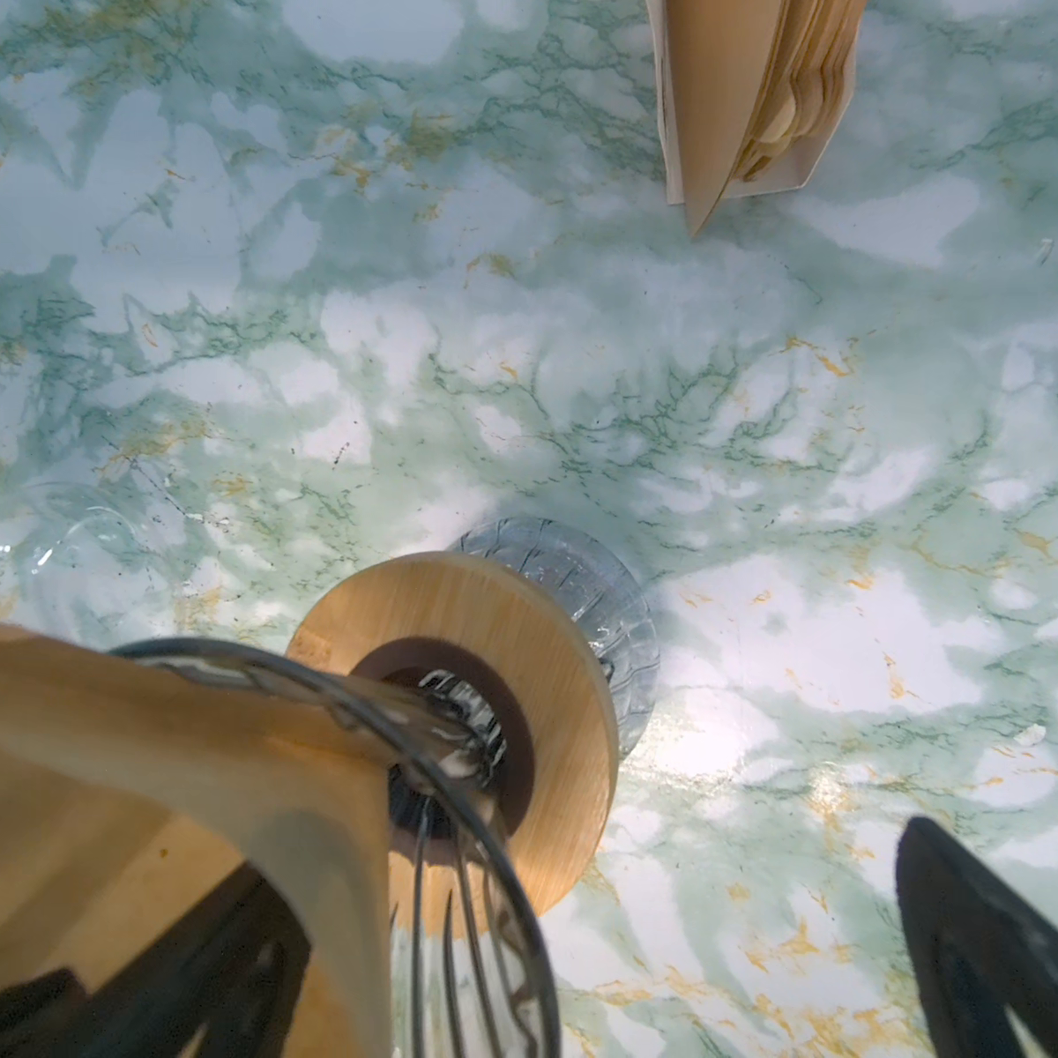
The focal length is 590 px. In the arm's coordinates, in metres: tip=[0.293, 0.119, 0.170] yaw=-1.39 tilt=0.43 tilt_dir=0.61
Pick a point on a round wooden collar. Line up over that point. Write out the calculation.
Round wooden collar: at (449, 597)
Spot straight below the gripper: (672, 612)
Error right in the image ≈ -0.050 m
Error up in the image ≈ 0.026 m
Image right, in the arm's axes = (cos(yaw), sin(yaw)) = (cos(-1.39), sin(-1.39)) = (0.180, -0.984)
Image up, in the arm's axes = (-sin(yaw), cos(yaw)) = (0.984, 0.180)
Move = error right * image right + error up * image up = -0.050 * (0.180, -0.984) + 0.026 * (0.984, 0.180) = (0.017, 0.054) m
New position = tip + move = (0.293, 0.119) + (0.017, 0.054) = (0.310, 0.173) m
Distance to move = sqrt(0.017^2 + 0.054^2) = 0.057 m
Lined up before the move (within 0.02 m)? 0.057 >= 0.02, so no
